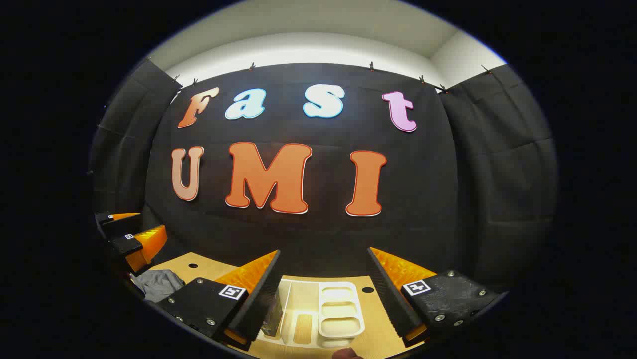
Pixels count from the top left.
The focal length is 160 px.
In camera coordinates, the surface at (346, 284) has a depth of 35.7 centimeters.
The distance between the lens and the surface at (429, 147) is 63.9 centimeters.
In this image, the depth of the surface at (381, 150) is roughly 63.3 centimeters.
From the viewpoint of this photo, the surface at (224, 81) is 63.4 centimeters away.
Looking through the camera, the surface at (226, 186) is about 61.8 centimeters away.
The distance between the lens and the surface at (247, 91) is 63.9 centimeters.
